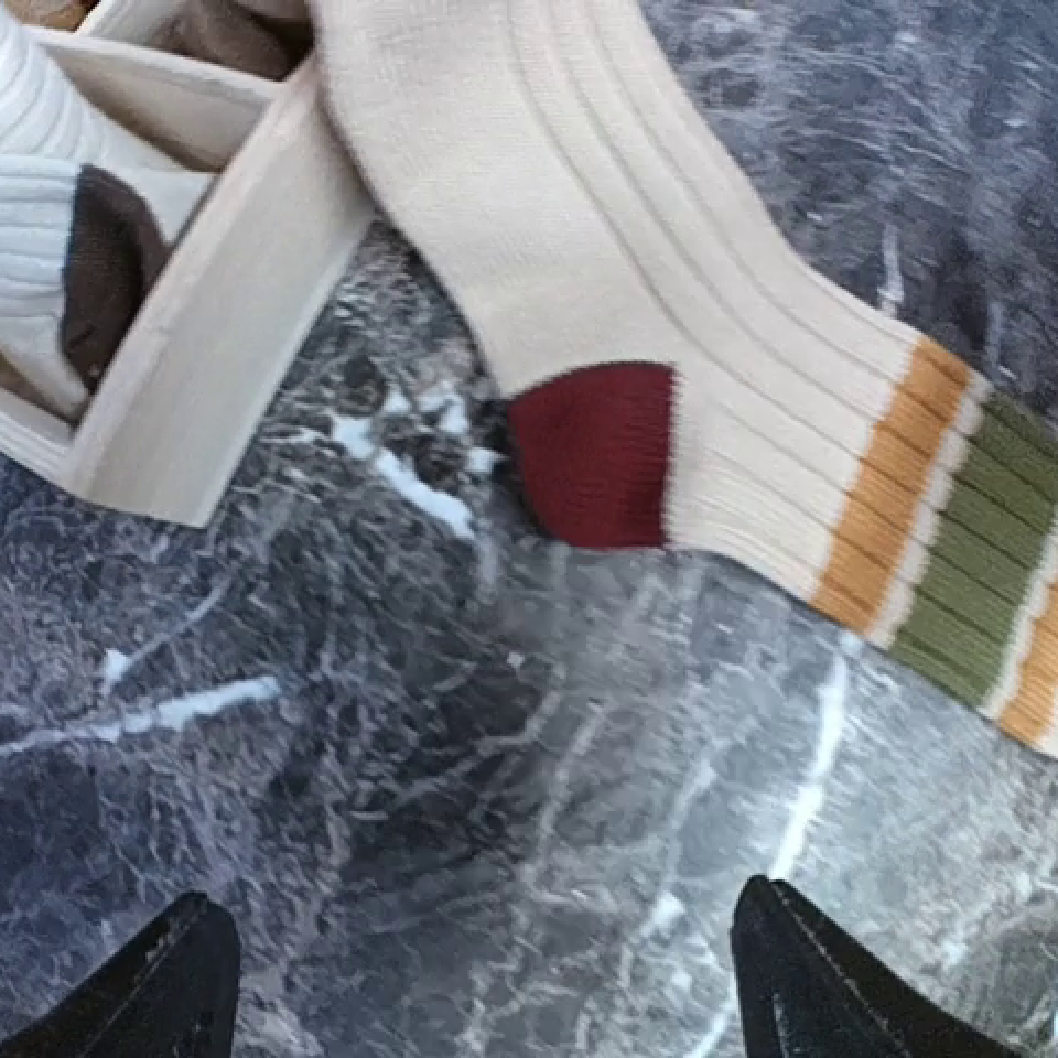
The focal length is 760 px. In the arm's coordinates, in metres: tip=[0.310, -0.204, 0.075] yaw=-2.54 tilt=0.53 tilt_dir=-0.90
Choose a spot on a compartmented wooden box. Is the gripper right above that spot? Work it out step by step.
Compartmented wooden box: pixel (236, 298)
Going straight down, the gripper lands at: (500, 813)
Gap right in the image ≈ -0.045 m
Gap up in the image ≈ 0.101 m
Image right, in the arm's axes = (cos(yaw), sin(yaw)) = (cos(-2.54), sin(-2.54)) = (-0.824, -0.566)
Image up, in the arm's axes = (-sin(yaw), cos(yaw)) = (0.566, -0.824)
Move = gap right × image right + gap up × image up = -0.045 × (-0.824, -0.566) + 0.101 × (0.566, -0.824) = (0.094, -0.058) m
New position = tip + move = (0.310, -0.204) + (0.094, -0.058) = (0.404, -0.262) m
Length of the move = √(0.094² + (-0.058)²) = 0.110 m
Lined up (within 0.02 m)? 0.110 ≥ 0.02, so no
